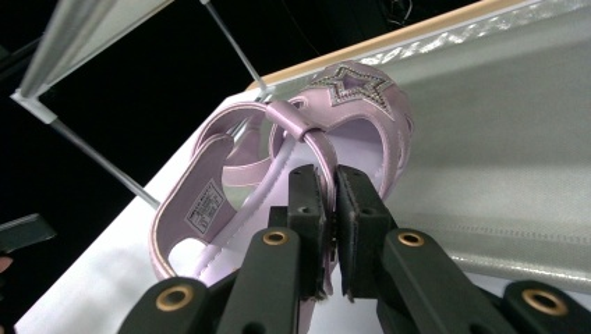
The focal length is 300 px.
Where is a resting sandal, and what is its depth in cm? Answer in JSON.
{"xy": [353, 138], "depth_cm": 17.8}
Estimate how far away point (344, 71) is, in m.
0.17
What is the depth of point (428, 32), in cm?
35.0
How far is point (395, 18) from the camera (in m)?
1.43
